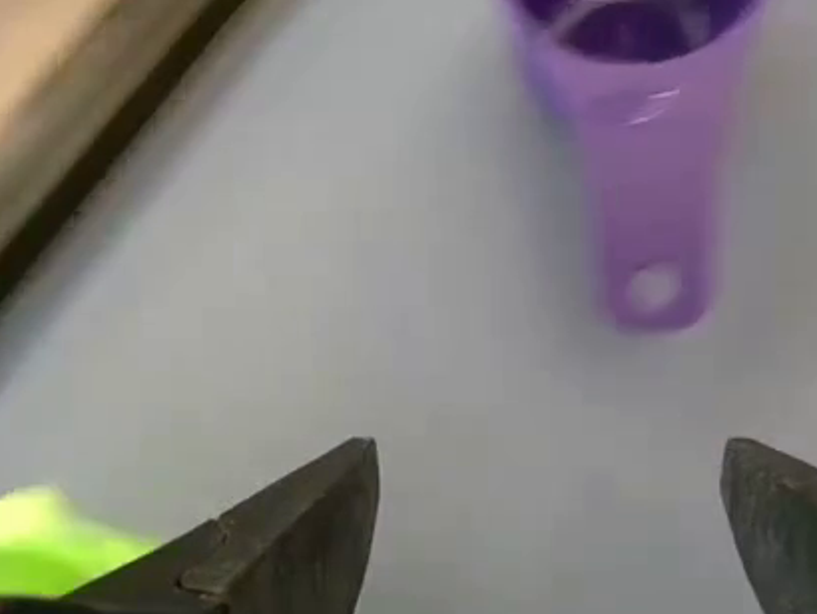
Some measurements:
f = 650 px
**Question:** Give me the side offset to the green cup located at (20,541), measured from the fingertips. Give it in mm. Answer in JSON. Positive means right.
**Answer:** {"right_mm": -121}

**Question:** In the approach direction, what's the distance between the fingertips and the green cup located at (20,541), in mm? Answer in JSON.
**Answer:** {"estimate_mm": 28}

